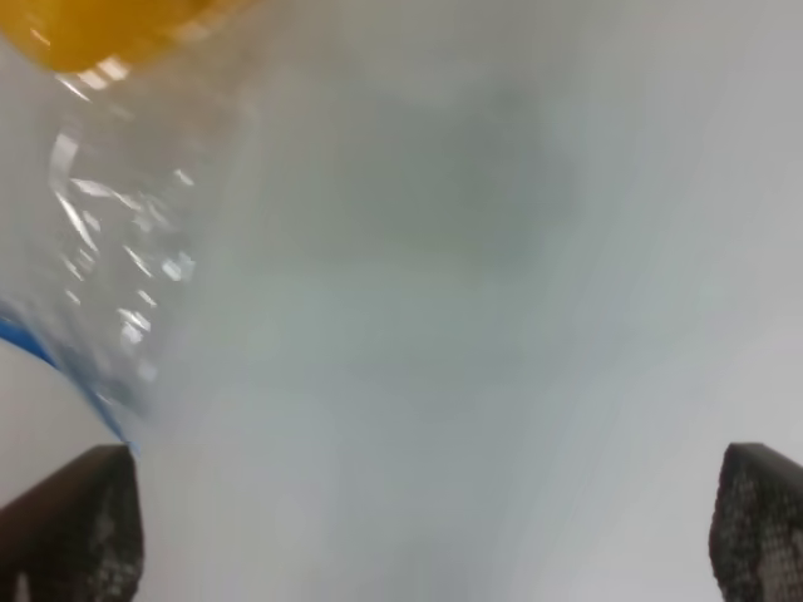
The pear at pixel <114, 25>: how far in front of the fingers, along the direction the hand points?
7.8 in

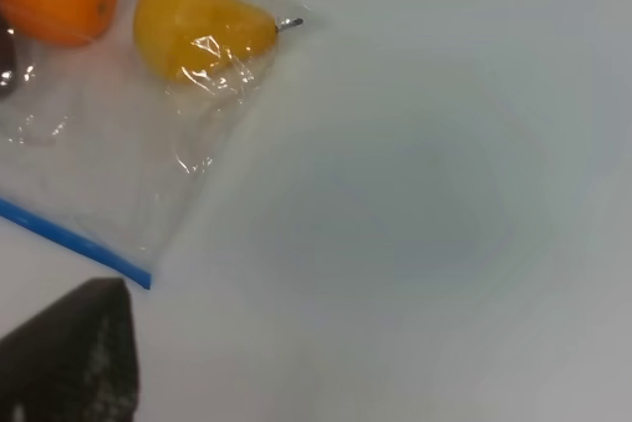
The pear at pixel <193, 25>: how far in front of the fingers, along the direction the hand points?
15.3 in

